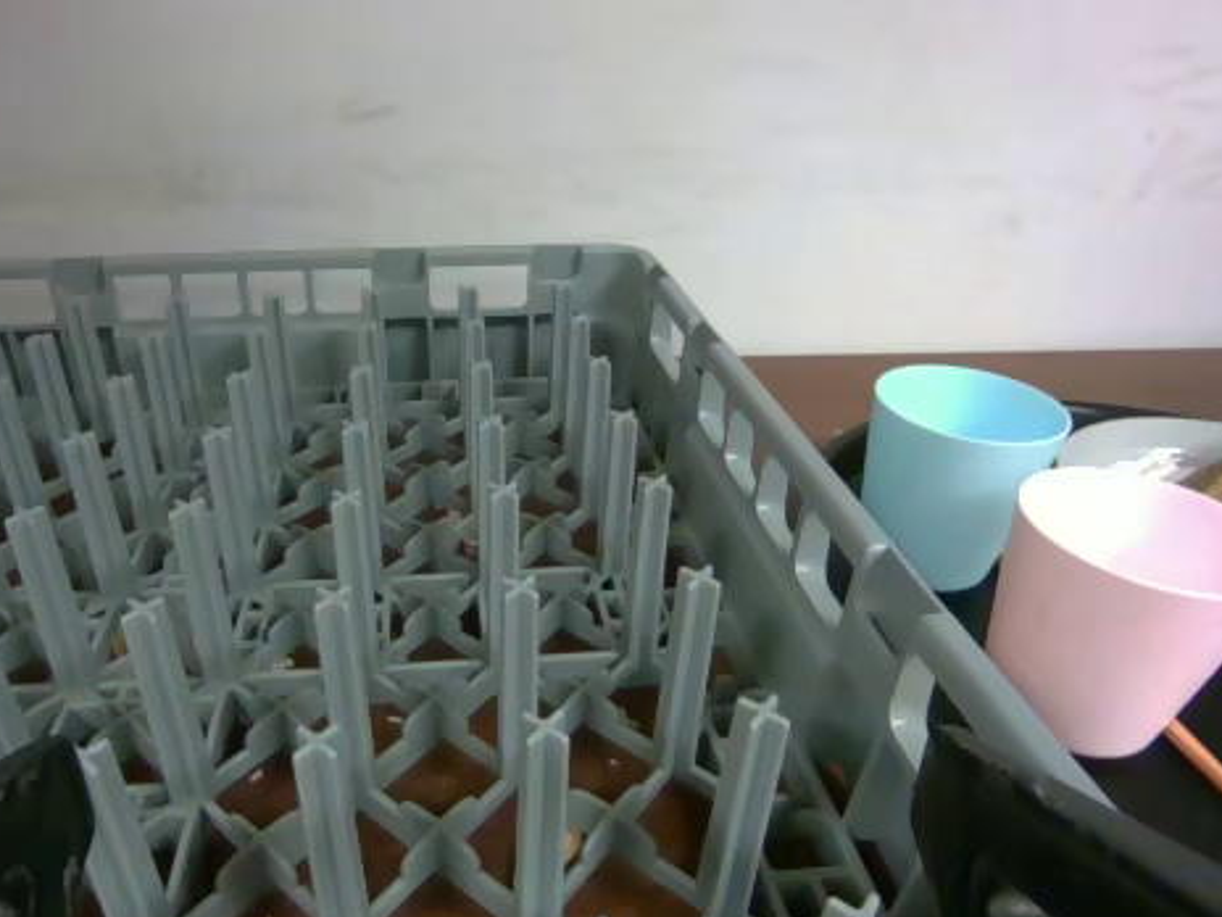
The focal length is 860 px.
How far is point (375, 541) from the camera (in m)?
0.387
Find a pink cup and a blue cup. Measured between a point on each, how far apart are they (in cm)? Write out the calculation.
Pink cup: at (1199, 570), depth ≈ 29.1 cm
Blue cup: at (970, 472), depth ≈ 34.7 cm
Offset across the image ≈ 6.0 cm
Depth offset = 34.7 − 29.1 = 5.6 cm
Distance = √(offset across the image² + depth offset²) = √(6.0² + 5.6²) = 8.2 cm
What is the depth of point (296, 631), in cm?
34.6
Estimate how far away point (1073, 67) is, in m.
0.557
